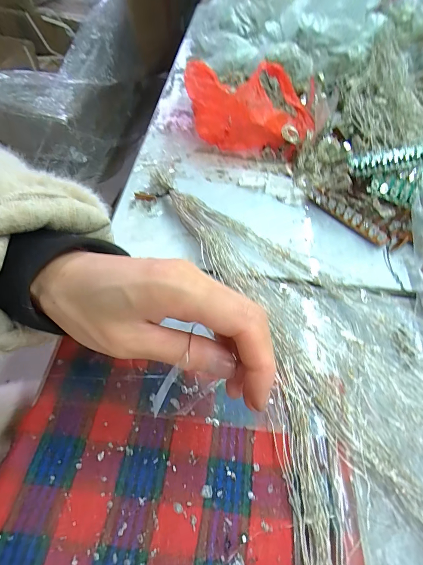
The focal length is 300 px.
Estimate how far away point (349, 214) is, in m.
0.297
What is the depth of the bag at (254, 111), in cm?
35.5
